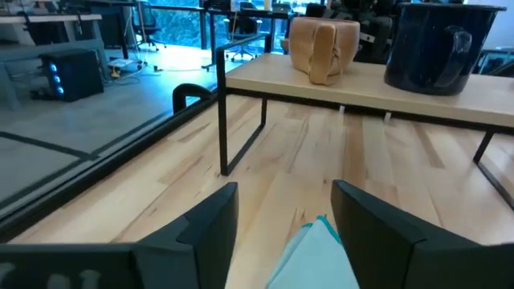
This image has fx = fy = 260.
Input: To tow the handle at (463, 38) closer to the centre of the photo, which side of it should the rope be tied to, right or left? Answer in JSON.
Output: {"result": "left"}
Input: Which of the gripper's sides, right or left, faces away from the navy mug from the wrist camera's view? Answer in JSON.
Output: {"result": "left"}
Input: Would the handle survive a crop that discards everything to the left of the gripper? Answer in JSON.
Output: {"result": "yes"}
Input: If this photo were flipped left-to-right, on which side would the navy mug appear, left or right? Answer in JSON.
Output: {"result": "left"}
